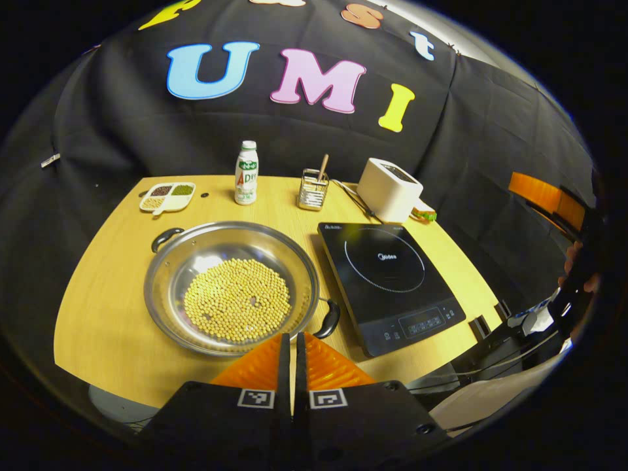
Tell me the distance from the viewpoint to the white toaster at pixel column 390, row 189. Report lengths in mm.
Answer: 595 millimetres
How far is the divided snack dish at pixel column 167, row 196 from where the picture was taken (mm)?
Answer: 500 millimetres
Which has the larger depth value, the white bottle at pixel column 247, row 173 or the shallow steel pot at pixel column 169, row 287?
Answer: the white bottle
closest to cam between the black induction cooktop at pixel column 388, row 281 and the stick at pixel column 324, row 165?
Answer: the black induction cooktop
